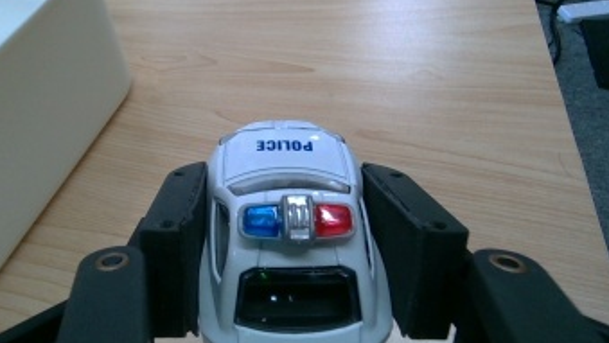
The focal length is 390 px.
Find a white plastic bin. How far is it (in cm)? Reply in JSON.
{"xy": [0, 76], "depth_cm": 16.5}
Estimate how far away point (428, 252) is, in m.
0.070
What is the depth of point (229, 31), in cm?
31.1
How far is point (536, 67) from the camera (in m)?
0.252
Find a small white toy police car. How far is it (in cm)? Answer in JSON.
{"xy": [295, 307], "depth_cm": 7.2}
